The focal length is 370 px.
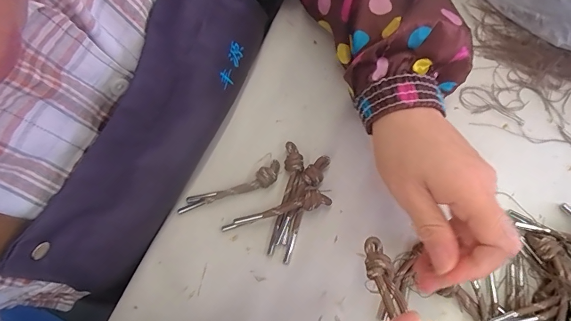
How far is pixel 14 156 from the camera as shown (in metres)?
0.202

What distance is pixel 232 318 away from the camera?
0.284 meters

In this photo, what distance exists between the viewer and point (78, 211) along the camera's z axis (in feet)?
0.780

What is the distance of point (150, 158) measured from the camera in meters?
0.264

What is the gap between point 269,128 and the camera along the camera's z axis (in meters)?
0.328

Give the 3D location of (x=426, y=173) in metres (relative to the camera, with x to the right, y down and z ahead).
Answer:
(0.083, 0.008, 0.218)

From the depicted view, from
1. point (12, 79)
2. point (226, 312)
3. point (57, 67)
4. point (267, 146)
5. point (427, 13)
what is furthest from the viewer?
point (267, 146)

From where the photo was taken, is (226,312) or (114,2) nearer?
(114,2)

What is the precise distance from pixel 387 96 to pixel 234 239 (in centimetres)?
16.2

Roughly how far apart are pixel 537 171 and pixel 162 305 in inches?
12.89

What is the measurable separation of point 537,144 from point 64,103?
1.194 feet

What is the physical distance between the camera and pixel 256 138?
1.067 feet

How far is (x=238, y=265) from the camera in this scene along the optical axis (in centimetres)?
29.4

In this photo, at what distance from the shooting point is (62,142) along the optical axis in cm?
22.3

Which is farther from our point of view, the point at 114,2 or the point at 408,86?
the point at 408,86

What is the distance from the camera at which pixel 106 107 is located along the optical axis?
0.248 m

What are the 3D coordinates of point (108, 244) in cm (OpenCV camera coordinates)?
(-12.8, 6.1, 26.7)

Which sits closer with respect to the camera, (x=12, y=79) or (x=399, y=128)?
(x=12, y=79)

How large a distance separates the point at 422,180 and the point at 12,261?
0.810ft

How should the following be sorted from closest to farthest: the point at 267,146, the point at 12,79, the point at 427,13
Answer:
the point at 12,79
the point at 427,13
the point at 267,146

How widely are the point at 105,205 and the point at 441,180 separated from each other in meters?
0.219

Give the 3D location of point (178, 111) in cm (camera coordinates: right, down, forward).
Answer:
(-8.0, -3.7, 27.6)

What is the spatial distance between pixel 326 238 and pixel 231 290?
0.086 metres
